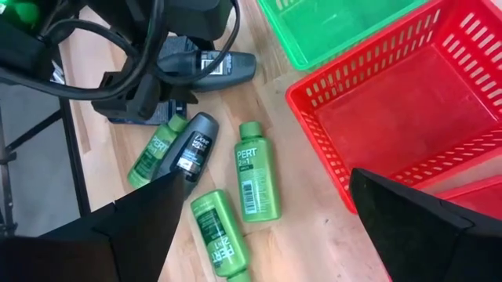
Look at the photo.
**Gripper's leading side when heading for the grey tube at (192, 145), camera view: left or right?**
Left.

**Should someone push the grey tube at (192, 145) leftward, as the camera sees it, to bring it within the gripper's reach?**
No.

